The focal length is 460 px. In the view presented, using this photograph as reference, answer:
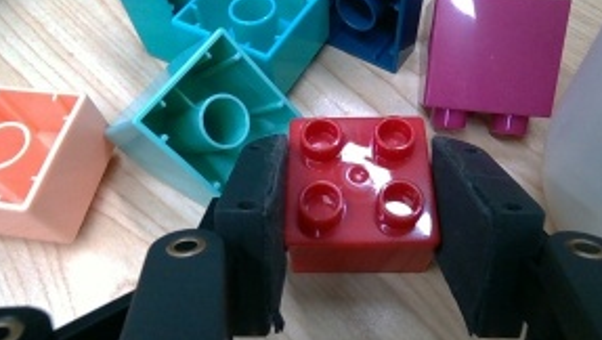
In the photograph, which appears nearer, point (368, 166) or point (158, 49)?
point (368, 166)

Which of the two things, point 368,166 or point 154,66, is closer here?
point 368,166

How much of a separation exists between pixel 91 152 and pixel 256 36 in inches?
2.03

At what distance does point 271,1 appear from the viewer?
0.407ft

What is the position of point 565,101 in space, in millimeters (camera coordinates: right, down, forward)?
(54, -14, 90)

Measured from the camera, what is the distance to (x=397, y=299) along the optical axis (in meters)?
0.104

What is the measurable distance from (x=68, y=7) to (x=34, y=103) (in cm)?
6.9

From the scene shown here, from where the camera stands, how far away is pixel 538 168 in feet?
0.381

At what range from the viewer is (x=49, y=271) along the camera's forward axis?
115 millimetres

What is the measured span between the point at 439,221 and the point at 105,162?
0.281 feet

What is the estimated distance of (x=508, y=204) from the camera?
0.063 meters

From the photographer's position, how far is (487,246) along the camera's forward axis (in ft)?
0.209

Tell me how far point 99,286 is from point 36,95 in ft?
0.159

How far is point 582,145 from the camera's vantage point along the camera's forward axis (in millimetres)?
81

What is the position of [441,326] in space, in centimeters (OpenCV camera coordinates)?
(3.1, 3.4, 10.0)

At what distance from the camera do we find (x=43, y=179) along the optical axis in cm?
9.9

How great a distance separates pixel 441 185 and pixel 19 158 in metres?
0.092

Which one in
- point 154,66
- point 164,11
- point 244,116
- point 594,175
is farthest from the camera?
point 154,66

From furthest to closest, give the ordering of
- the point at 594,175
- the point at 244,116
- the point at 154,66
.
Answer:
the point at 154,66 > the point at 244,116 > the point at 594,175

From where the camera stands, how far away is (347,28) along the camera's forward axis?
0.453ft

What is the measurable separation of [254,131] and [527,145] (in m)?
0.073

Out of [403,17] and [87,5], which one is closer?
[403,17]

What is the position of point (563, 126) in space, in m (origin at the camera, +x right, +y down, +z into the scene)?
(0.053, -0.009, 0.090)
